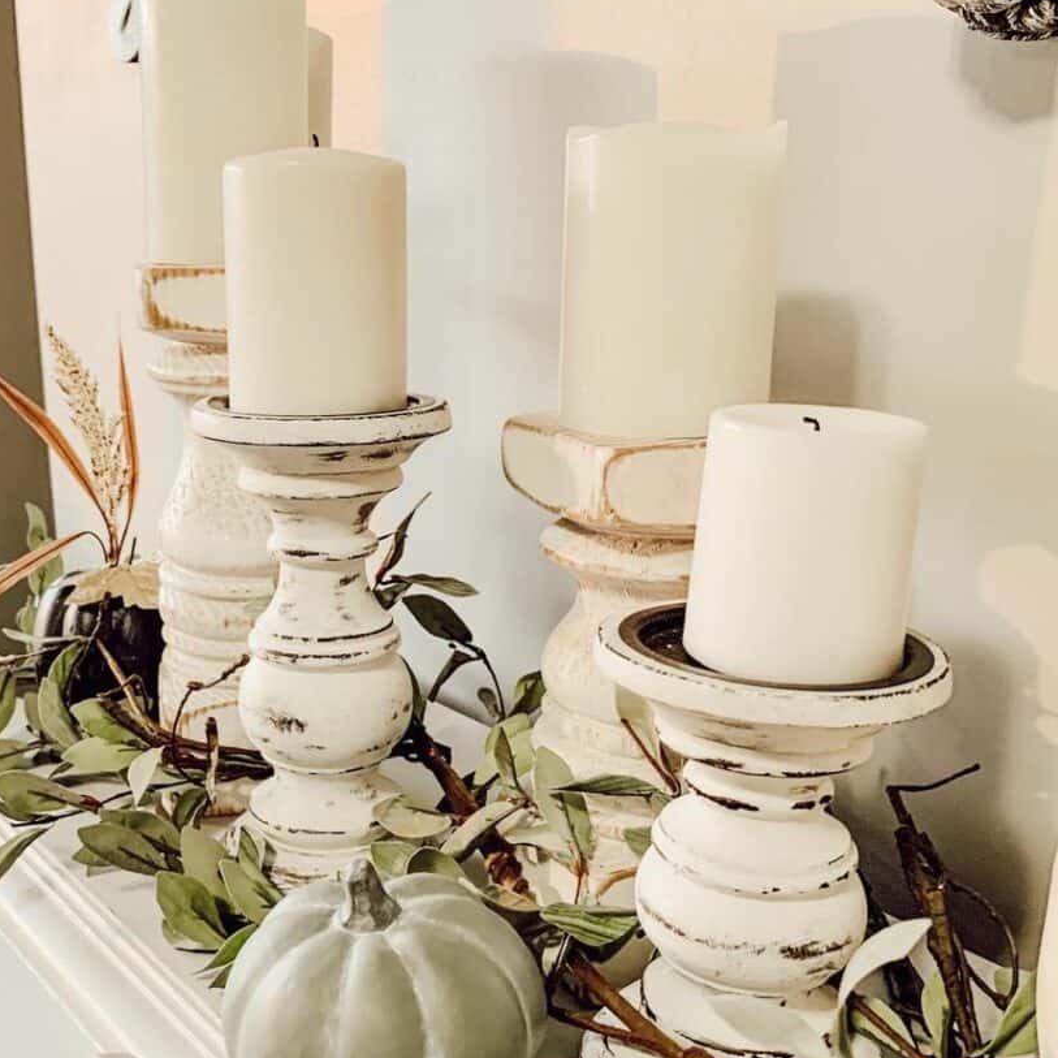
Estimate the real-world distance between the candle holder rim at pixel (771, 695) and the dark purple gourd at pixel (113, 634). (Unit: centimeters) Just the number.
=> 51.3
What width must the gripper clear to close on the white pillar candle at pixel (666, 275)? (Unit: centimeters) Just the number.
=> 8.3
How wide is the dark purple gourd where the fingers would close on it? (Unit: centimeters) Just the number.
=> 7.8
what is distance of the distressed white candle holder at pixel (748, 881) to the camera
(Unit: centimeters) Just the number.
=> 66.1
